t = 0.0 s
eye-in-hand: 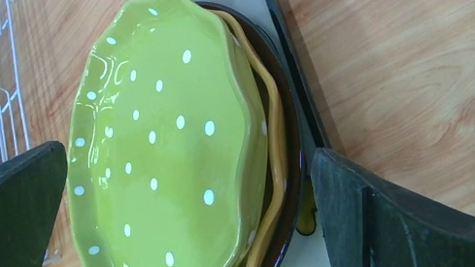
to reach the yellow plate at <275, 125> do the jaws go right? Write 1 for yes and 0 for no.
1

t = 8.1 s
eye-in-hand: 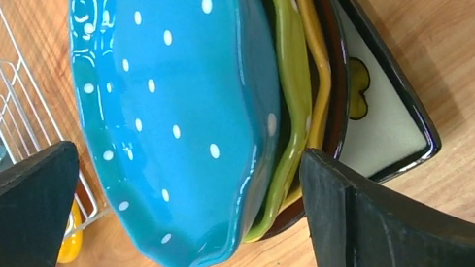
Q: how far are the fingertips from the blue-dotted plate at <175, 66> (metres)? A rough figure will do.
around 0.06 metres

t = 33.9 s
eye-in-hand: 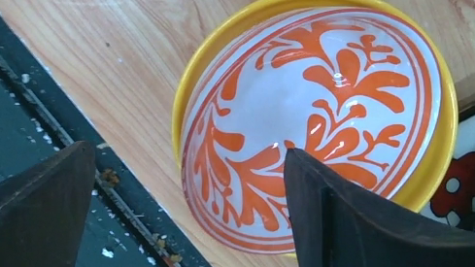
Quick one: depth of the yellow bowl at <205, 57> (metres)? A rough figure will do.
around 0.18 metres

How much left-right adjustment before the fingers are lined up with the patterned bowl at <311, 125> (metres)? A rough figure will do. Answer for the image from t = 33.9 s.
right: 0.06 metres

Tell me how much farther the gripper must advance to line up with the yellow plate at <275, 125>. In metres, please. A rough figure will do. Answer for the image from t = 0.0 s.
around 0.04 metres

